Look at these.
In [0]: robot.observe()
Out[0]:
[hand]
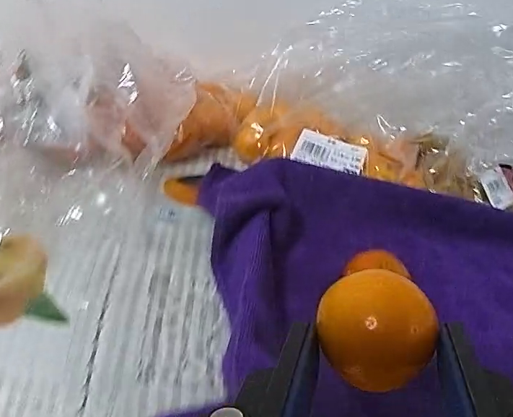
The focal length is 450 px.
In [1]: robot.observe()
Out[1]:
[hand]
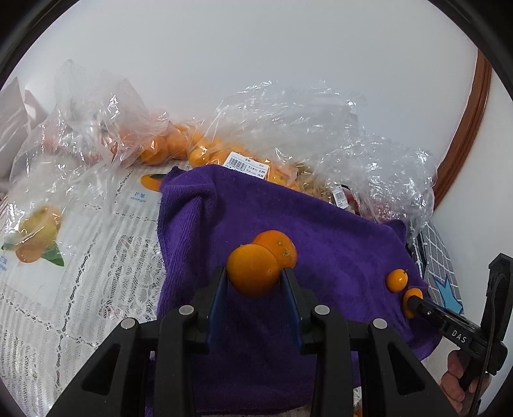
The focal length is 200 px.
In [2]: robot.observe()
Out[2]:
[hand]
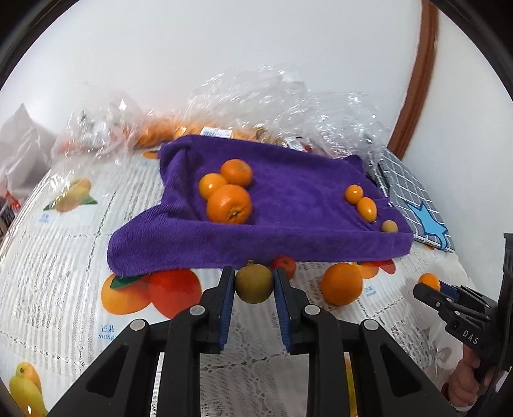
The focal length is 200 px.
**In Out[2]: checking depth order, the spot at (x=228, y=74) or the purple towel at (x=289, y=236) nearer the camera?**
the purple towel at (x=289, y=236)

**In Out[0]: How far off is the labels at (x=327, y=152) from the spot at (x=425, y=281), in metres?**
0.133 m

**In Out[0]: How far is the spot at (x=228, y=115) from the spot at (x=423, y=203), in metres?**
0.178 m

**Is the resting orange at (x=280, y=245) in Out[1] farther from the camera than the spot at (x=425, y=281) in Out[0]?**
no

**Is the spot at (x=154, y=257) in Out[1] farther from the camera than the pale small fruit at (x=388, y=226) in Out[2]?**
no

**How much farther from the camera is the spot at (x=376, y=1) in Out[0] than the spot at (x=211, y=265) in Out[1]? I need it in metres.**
0.193 m

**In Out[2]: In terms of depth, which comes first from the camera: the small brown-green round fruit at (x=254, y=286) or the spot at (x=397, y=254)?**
the small brown-green round fruit at (x=254, y=286)

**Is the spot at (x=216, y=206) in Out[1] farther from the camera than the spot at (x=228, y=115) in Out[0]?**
no

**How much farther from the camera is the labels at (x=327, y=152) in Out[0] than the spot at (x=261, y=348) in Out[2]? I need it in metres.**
0.238 m

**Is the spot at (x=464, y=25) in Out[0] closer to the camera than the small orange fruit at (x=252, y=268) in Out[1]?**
no

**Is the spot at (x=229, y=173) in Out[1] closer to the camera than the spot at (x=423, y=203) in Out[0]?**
yes

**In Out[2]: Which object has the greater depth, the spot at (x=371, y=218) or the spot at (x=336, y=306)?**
the spot at (x=371, y=218)

